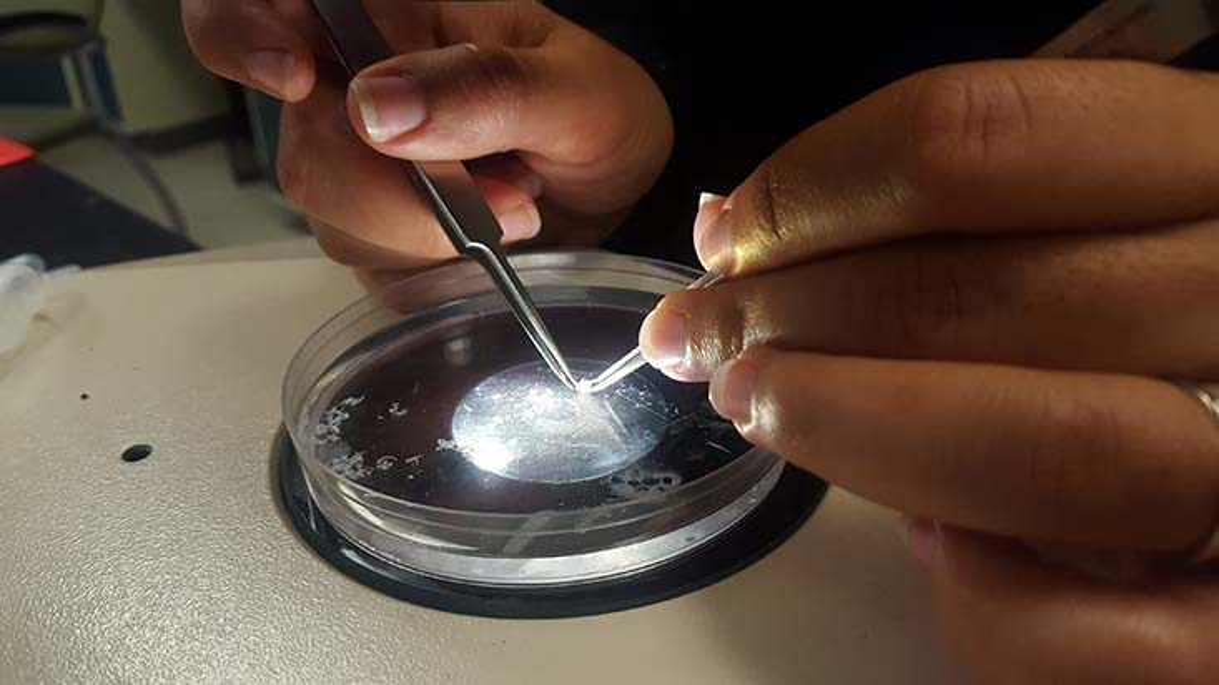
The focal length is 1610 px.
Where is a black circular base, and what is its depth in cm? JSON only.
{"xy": [557, 601], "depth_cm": 25.9}
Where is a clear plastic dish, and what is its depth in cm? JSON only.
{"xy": [508, 441], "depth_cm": 29.1}
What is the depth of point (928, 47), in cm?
34.2
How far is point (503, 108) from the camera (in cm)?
32.2
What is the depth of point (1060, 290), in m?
0.233
